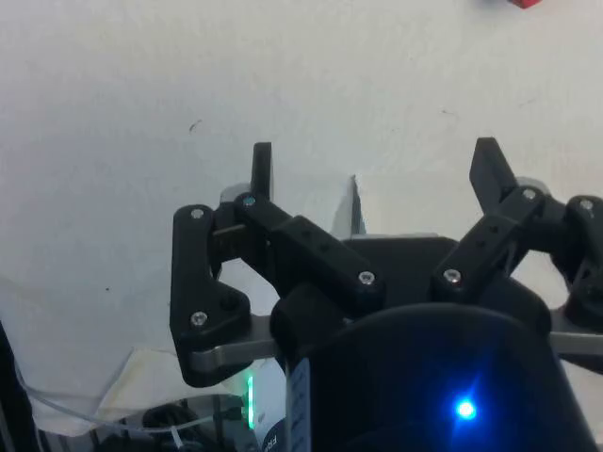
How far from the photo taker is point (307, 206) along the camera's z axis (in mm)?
564

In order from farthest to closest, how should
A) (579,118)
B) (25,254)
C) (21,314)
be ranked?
(21,314), (25,254), (579,118)

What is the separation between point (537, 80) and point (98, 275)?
1.517 ft

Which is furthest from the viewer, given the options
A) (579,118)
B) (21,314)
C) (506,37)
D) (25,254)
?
(21,314)

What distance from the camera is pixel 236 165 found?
1.760ft

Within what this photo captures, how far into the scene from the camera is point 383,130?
525 millimetres

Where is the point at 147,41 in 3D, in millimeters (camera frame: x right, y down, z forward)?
(-127, -159, 472)

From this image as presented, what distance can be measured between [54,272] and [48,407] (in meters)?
0.202

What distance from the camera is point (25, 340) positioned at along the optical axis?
0.640m

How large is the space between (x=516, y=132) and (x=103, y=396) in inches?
21.46

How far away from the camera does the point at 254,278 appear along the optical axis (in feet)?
2.000

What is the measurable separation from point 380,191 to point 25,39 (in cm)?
33.3

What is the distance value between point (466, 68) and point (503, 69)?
0.106 ft

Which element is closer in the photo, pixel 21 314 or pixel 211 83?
pixel 211 83

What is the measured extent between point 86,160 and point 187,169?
90 mm

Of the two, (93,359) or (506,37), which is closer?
(506,37)

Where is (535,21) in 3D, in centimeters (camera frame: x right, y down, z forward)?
(19.2, -17.8, 47.9)

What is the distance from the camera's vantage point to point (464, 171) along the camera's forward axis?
21.69 inches

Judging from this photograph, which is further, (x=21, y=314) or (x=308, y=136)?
(x=21, y=314)

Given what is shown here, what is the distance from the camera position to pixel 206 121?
20.16 inches

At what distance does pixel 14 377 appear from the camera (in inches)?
26.31

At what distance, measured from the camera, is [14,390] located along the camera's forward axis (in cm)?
67.5

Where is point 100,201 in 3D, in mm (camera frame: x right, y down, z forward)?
(-194, -33, 550)
